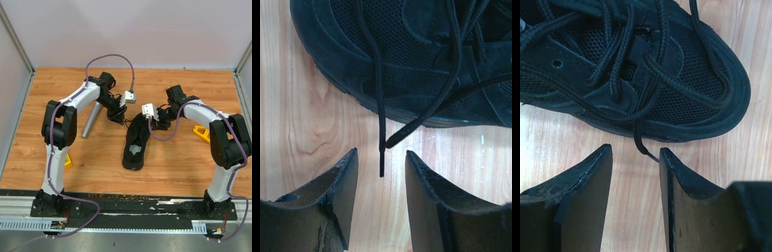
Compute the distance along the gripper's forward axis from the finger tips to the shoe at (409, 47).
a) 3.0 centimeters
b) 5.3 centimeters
a
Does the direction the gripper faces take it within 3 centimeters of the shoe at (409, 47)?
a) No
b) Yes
a
